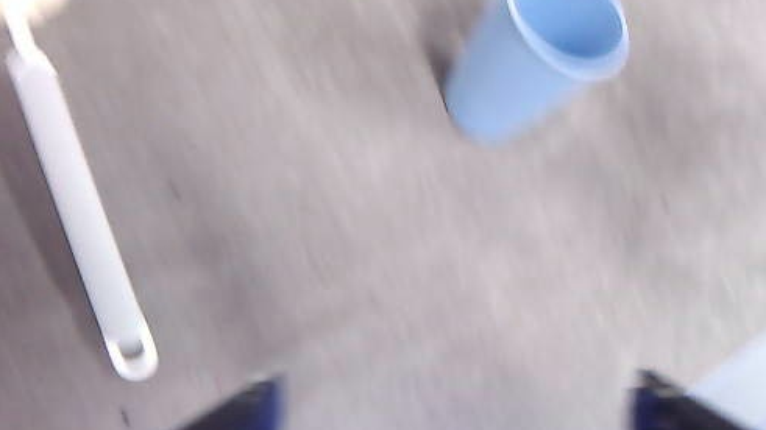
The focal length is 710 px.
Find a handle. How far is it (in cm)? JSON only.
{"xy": [125, 331], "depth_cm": 33.4}
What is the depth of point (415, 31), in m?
0.497
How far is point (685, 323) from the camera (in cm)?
50.5
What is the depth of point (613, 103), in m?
0.560
